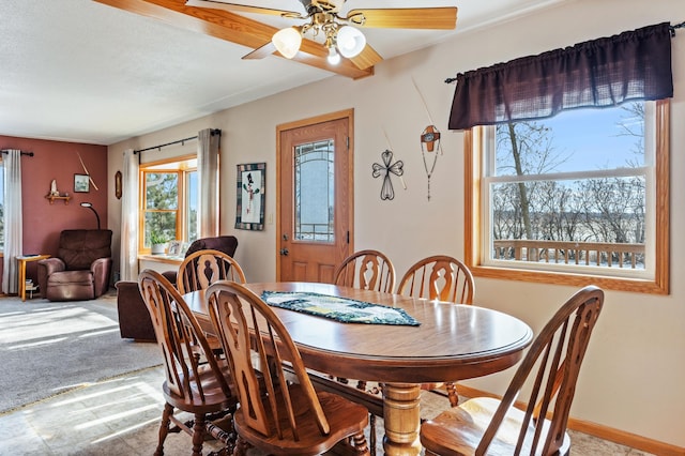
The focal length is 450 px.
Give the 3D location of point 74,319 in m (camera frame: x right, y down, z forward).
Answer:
(-3.09, 1.05, 5.17)

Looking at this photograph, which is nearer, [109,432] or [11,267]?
[109,432]

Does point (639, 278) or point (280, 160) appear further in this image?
point (280, 160)

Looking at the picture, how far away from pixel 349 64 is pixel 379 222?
1.24m

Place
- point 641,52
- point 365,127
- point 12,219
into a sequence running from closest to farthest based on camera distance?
point 641,52, point 365,127, point 12,219

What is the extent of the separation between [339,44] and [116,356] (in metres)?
3.22

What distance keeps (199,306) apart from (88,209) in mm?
6578

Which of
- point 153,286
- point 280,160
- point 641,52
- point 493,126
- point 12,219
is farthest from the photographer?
point 12,219

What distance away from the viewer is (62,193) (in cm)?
729

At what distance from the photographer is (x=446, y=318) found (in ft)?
6.20

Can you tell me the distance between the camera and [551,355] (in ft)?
8.95

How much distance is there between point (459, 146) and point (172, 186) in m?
4.94

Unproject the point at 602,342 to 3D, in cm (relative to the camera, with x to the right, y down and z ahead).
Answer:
(144, 63, 249)

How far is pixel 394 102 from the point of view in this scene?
3492 mm

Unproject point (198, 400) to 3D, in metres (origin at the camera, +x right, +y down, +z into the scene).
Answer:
(-0.58, 0.69, 1.80)

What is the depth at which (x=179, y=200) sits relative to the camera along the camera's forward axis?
21.9 feet

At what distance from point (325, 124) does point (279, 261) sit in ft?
4.68

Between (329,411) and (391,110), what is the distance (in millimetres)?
2488

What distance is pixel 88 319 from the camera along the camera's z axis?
17.0 ft

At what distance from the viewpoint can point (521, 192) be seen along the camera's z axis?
2938mm

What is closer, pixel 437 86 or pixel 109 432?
pixel 109 432

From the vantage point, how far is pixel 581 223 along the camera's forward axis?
2.68 metres

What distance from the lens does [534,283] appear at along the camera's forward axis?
2.74m
